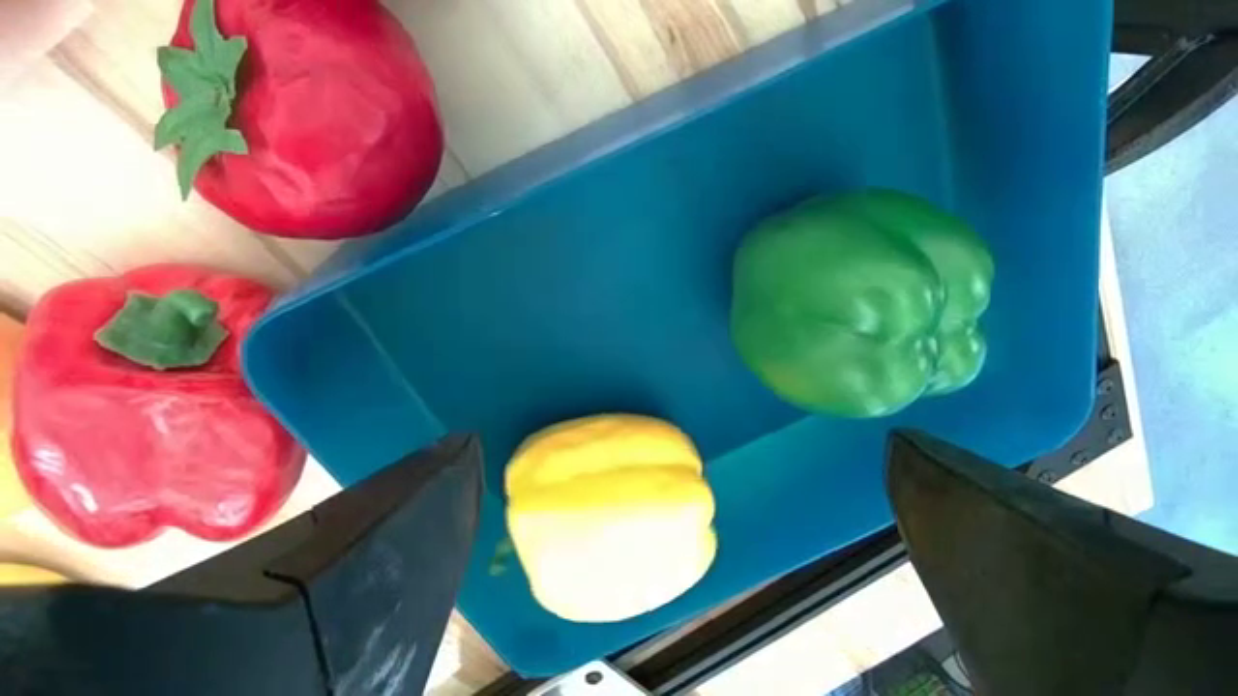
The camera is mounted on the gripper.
(1) In the image, to move the green pepper @ (861, 267) to the red pepper @ (151, 451), is the direction down or up?
A) down
B) up
Solution: A)
(2) Across the image, toward the yellow bell pepper @ (608, 490), which way does the green pepper @ (861, 267) need to go? Left or right?
A) right
B) left
Solution: B)
(3) Hey, can you tell me if the green pepper @ (861, 267) is narrower than 6cm?
A) No
B) Yes
Solution: A)
(4) Across the image, toward the green pepper @ (861, 267), which way does the red pepper @ (151, 451) need to go? Left or right?
A) left
B) right
Solution: B)
